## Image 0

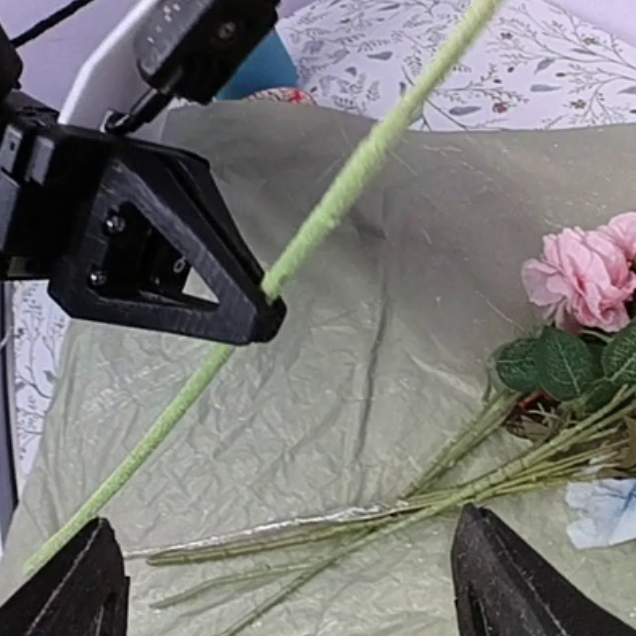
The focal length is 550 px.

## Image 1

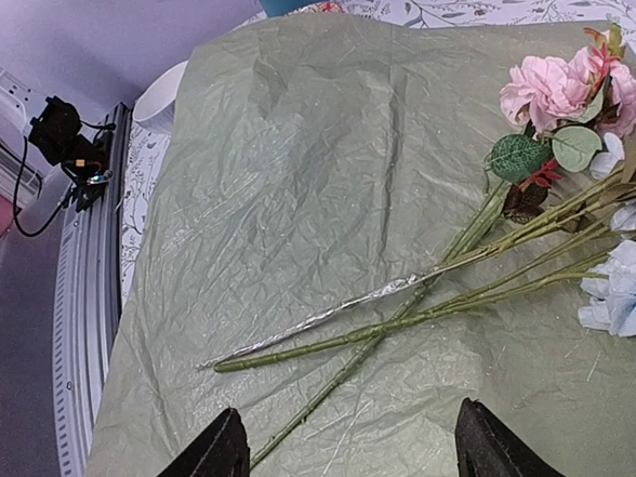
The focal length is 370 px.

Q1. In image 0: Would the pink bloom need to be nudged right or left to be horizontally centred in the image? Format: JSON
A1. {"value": "left"}

